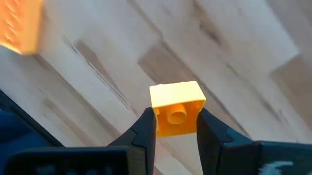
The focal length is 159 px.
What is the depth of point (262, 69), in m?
0.163
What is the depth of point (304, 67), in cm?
15.6
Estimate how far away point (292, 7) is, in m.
0.141
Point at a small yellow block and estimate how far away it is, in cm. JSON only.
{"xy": [176, 109], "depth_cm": 9.2}
